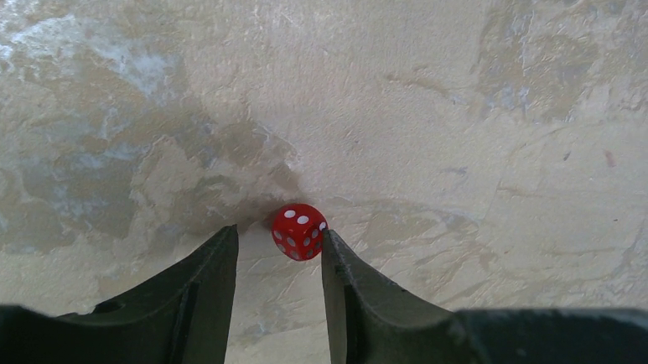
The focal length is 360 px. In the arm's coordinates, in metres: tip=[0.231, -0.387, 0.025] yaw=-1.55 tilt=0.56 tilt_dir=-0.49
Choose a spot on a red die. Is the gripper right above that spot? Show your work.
Red die: at (301, 222)
Going straight down, the gripper lands at: (276, 231)
Error right in the picture ≈ 0.010 m
Error up in the picture ≈ 0.004 m
Picture right, in the arm's axes = (cos(yaw), sin(yaw)) = (cos(-1.55), sin(-1.55)) = (0.021, -1.000)
Picture up, in the arm's axes = (-sin(yaw), cos(yaw)) = (1.000, 0.021)
Move = error right · picture right + error up · picture up = 0.010 · (0.021, -1.000) + 0.004 · (1.000, 0.021) = (0.004, -0.010) m
Target = tip + move = (0.231, -0.387) + (0.004, -0.010) = (0.235, -0.397) m
Distance to move = √(0.004² + (-0.010)²) = 0.011 m
Lined up (within 0.02 m)? 0.011 < 0.02, so yes
